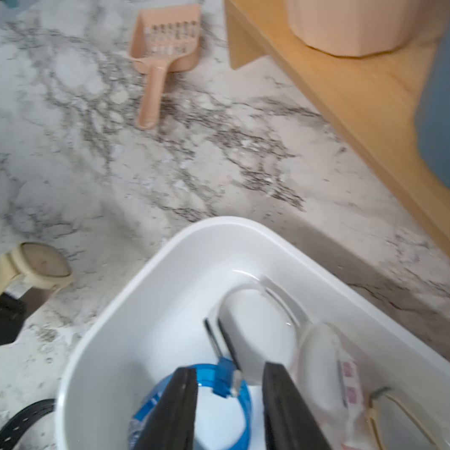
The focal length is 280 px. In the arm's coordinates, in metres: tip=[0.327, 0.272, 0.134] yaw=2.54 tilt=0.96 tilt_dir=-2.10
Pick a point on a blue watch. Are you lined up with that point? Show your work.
Blue watch: at (245, 408)
Where the gripper would land, going straight down: (235, 384)
Error right in the image: about 0.006 m
Error up in the image: about -0.012 m
Image right, in the arm's axes = (cos(yaw), sin(yaw)) = (cos(2.54), sin(2.54)) = (-0.824, 0.566)
Image up, in the arm's axes = (-sin(yaw), cos(yaw)) = (-0.566, -0.824)
Move = error right * image right + error up * image up = 0.006 * (-0.824, 0.566) + (-0.012) * (-0.566, -0.824) = (0.002, 0.013) m
Target = tip + move = (0.327, 0.272) + (0.002, 0.013) = (0.329, 0.285) m
Length of the move = sqrt(0.002^2 + 0.013^2) = 0.013 m
Lined up (within 0.02 m)? 0.013 < 0.02, so yes
